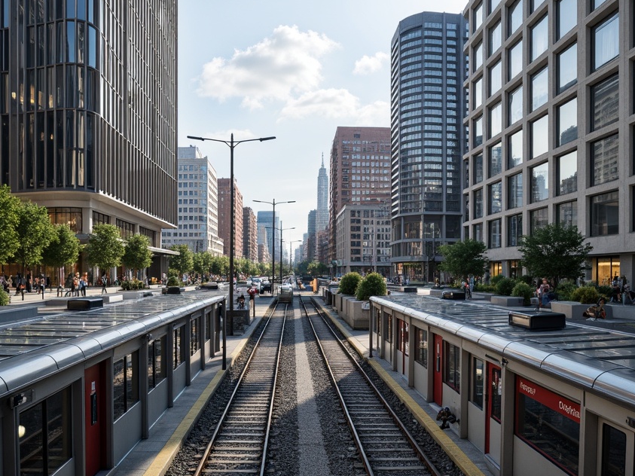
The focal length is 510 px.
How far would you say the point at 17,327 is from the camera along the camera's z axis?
32.0ft

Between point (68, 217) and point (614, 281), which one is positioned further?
point (68, 217)

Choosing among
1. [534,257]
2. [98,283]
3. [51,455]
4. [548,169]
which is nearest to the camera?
[51,455]

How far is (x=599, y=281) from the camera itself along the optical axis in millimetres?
42161

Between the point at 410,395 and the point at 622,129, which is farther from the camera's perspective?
the point at 622,129

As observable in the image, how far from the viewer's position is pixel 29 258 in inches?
1432

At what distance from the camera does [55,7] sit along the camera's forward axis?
54.5 meters

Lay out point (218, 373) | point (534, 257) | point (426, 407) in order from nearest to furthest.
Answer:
point (426, 407)
point (218, 373)
point (534, 257)

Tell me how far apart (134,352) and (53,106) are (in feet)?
177

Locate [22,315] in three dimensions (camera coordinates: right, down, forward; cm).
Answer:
(-654, 172, 1093)

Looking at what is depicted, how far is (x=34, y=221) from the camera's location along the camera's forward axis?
35992 mm

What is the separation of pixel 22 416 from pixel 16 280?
5366 cm

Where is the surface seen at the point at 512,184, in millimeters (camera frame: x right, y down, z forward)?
(19821, -5469, 54528)

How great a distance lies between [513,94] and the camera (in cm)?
5449

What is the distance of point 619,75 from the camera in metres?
37.9

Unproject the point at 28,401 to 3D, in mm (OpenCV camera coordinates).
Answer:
(-3791, 2138, 6479)

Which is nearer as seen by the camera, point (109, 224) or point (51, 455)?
point (51, 455)

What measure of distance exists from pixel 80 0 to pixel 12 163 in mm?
19826

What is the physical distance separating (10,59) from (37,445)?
63.1 m

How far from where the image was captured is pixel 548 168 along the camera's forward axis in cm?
4734

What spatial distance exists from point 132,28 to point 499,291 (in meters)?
59.9

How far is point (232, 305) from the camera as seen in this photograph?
94.2ft

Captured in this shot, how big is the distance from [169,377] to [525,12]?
166ft
